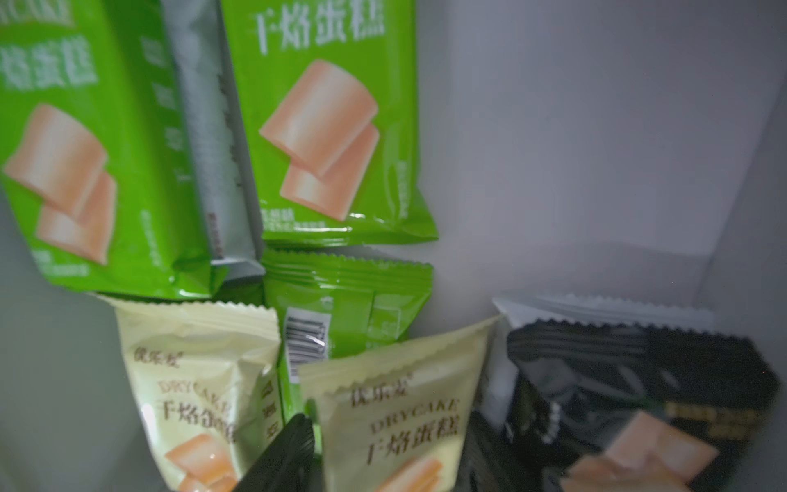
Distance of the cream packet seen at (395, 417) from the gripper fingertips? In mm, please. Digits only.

25

